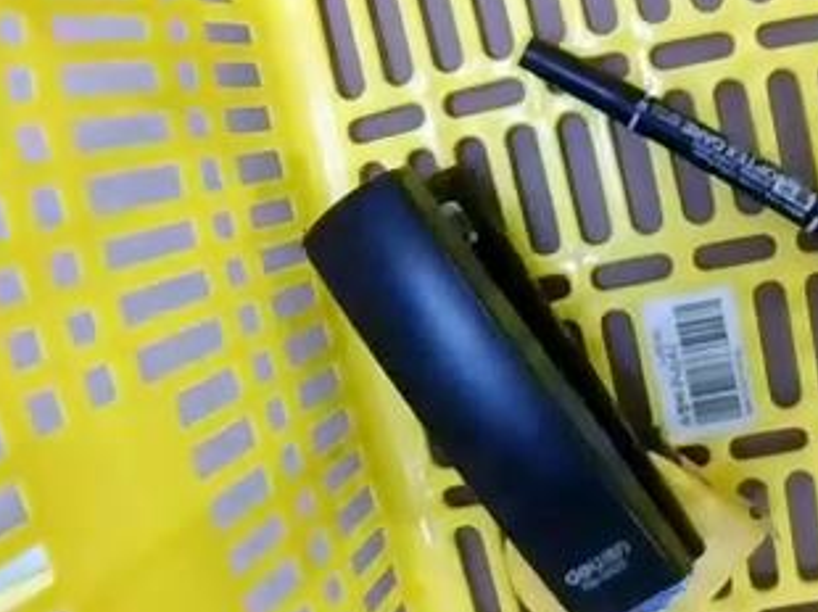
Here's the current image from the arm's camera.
What's the physical length of the white barcode label? No need to be exact. Reply in plain English.
Measured end to end, the white barcode label is approximately 4 centimeters.
Estimate the camera's range to the white barcode label. No need to be exact. Reply in plain English.
From the lens, the white barcode label is about 25 centimeters away.
I'd like to know the width of the white barcode label. No need to be exact. Reply in plain English.
For the white barcode label, the width is 2 centimeters.
